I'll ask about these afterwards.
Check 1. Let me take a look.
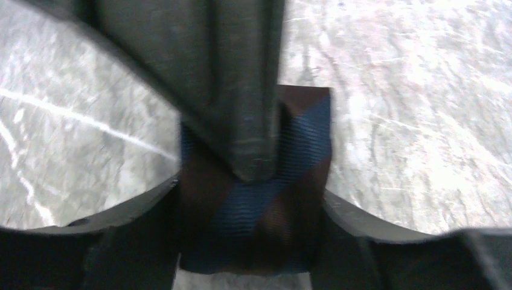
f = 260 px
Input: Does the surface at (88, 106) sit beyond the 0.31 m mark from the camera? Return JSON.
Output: {"answer": false}
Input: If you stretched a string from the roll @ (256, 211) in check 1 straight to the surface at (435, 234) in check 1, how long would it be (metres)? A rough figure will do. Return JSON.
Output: {"answer_m": 0.12}
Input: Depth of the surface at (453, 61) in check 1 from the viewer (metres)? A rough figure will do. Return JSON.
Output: {"answer_m": 0.17}
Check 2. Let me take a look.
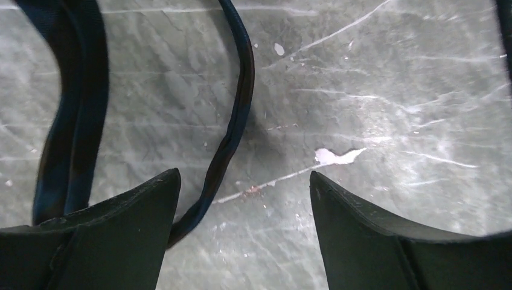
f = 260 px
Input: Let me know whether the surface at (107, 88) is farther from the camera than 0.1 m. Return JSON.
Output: {"answer": true}
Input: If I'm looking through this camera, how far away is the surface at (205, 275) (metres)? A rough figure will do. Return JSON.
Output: {"answer_m": 0.21}
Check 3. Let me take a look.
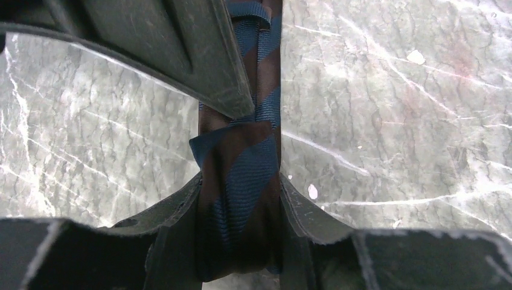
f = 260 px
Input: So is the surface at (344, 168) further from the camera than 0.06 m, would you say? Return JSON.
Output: {"answer": true}
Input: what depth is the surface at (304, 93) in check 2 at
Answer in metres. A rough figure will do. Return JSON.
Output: {"answer_m": 0.18}
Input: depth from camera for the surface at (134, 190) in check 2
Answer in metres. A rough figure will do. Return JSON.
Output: {"answer_m": 0.11}
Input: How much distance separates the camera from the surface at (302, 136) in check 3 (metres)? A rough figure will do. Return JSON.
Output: {"answer_m": 0.16}
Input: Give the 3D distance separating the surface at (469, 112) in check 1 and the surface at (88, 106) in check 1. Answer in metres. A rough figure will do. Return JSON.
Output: {"answer_m": 0.24}
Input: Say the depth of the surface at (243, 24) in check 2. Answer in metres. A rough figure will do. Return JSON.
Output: {"answer_m": 0.17}
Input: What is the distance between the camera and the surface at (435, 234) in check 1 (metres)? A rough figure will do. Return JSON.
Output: {"answer_m": 0.15}
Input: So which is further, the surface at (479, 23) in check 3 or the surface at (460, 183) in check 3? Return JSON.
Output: {"answer": "surface at (479, 23) in check 3"}
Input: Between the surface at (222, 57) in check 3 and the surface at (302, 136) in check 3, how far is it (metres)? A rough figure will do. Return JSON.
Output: {"answer_m": 0.07}
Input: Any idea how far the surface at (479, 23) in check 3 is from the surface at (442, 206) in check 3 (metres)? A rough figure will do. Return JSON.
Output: {"answer_m": 0.12}
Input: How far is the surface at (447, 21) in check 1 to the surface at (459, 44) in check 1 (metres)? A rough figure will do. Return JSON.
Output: {"answer_m": 0.02}
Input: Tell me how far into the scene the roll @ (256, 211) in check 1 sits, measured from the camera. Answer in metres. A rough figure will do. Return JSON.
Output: {"answer_m": 0.10}
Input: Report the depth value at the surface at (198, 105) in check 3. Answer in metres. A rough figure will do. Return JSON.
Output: {"answer_m": 0.18}
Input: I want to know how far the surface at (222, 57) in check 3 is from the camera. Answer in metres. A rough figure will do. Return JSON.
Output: {"answer_m": 0.11}
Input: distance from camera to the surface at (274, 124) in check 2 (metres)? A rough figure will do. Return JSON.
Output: {"answer_m": 0.18}
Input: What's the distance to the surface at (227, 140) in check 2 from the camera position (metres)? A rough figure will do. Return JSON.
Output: {"answer_m": 0.19}
